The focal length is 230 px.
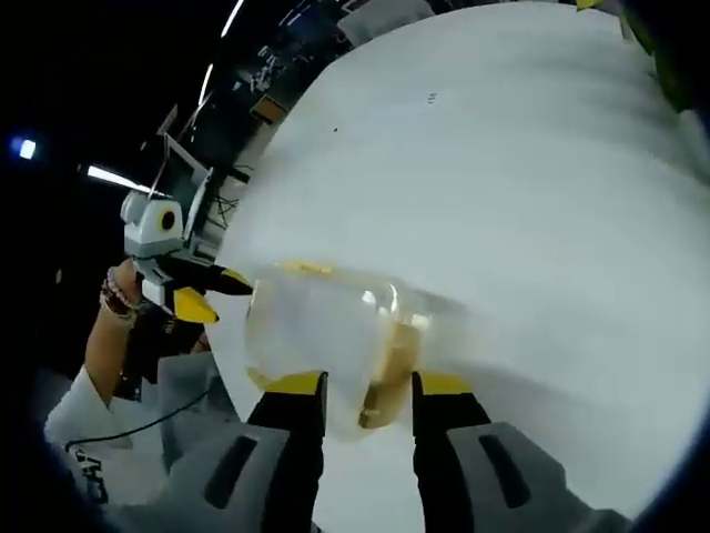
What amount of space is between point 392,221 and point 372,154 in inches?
4.96

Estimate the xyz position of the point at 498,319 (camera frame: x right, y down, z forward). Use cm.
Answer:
(9.7, 3.5, 14.6)

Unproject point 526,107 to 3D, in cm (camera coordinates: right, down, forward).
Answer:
(17.8, -17.9, 16.3)

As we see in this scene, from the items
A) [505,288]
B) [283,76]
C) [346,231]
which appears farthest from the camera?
[283,76]

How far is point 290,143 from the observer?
22.49 inches

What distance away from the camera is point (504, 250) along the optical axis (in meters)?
0.16

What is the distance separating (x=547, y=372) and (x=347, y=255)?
227 mm

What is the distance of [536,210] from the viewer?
0.477ft

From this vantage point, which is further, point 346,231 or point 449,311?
point 346,231

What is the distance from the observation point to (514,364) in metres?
0.13

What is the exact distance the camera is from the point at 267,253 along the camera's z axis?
411mm

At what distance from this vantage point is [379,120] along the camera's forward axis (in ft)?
1.05

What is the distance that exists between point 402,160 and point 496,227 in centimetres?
14.7

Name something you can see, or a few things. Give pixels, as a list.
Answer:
- container (333, 339)

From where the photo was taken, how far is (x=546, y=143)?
145mm

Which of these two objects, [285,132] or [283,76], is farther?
[283,76]

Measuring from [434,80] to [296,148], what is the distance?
37.1cm

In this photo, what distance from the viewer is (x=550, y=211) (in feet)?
0.45
